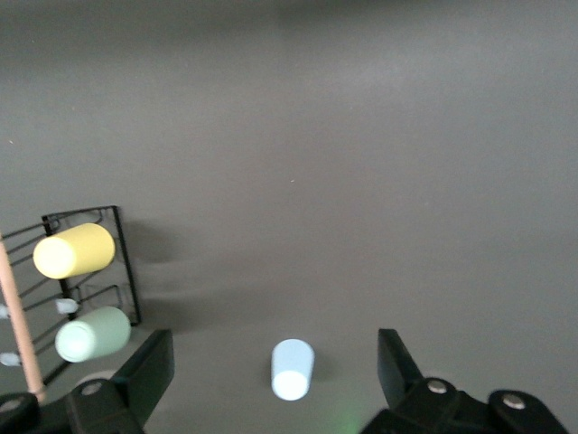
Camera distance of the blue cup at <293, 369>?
56.8 cm
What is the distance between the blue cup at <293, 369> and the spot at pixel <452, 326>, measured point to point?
30.3 cm
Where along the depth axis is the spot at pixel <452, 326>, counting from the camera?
63.3 cm
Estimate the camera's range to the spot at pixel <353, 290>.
62.2 cm
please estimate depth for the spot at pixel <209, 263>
61.9 cm
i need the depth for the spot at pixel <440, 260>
60.5 cm
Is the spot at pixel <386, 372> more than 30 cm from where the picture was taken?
no
